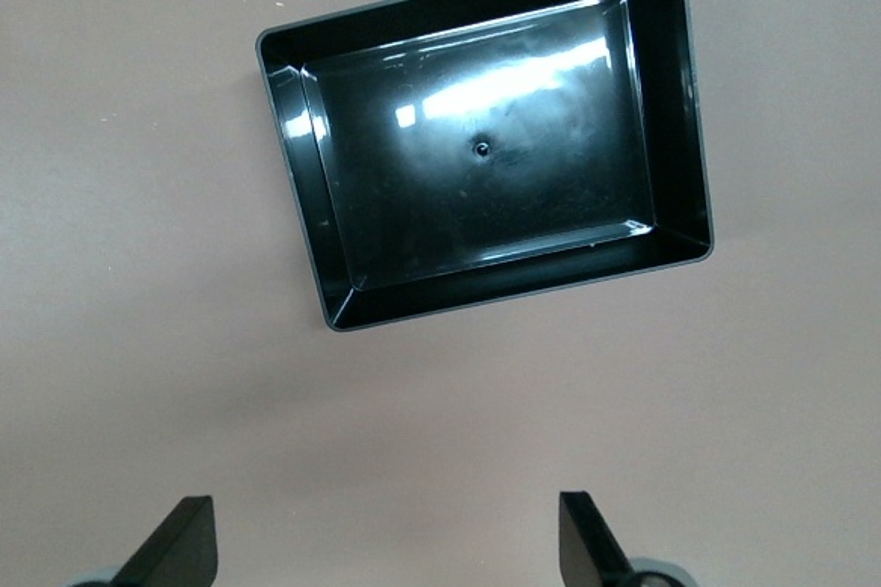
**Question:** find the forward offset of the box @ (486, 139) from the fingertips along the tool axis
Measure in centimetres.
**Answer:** 40.1

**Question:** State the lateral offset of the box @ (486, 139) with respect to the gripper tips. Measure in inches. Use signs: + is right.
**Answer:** 2.8

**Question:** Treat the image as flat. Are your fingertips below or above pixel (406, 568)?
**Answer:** above

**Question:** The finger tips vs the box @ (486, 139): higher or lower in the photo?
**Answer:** lower

